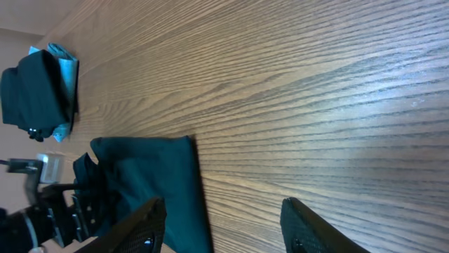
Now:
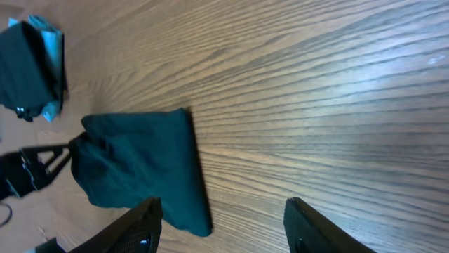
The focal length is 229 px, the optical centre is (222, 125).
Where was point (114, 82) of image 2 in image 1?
[123, 108]
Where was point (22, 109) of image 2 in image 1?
[35, 130]
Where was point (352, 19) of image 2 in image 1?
[342, 63]
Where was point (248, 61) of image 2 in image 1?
[249, 95]
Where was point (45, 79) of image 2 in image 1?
[58, 102]
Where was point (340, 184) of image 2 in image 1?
[336, 215]
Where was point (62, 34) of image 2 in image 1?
[78, 61]
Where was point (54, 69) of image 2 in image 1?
[67, 94]
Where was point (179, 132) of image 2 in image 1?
[184, 158]
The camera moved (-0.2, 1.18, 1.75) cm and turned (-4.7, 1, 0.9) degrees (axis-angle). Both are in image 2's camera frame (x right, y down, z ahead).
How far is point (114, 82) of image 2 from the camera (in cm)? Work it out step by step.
In image 1: (123, 108)
Lens distortion: small
With the camera's turn undone = (123, 108) rotated by (4.7, -1, -0.9) degrees = (117, 90)
Disparity in y = 90 - 82 = 8 px, too small to triangulate
Estimated depth ≈ 42.4 cm
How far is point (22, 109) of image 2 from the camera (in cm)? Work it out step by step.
In image 1: (35, 130)
Lens distortion: small
With the camera's turn undone = (35, 130) rotated by (4.7, -1, -0.9) degrees = (28, 114)
Disparity in x = 28 - 22 = 6 px, too small to triangulate
Estimated depth ≈ 57.6 cm
